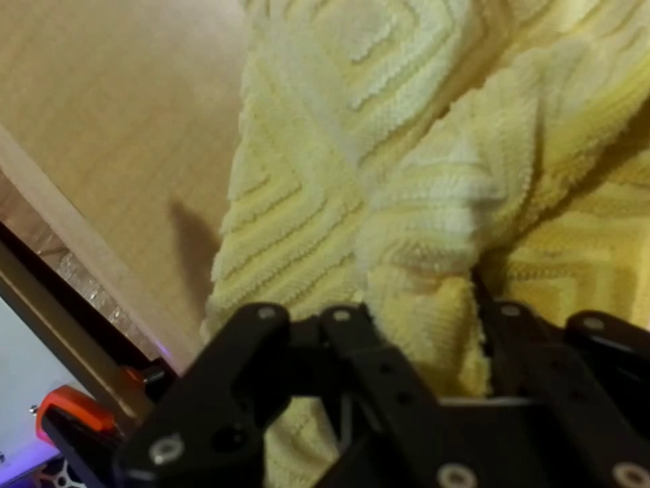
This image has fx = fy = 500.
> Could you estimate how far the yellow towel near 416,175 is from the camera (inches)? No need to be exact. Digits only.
5
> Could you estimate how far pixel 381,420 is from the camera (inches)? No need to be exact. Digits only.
3
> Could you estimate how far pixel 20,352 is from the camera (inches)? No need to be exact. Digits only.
11
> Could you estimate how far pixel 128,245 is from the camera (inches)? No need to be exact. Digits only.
8
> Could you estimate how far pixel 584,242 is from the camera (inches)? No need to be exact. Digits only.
6
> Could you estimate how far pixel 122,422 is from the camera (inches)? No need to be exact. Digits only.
10
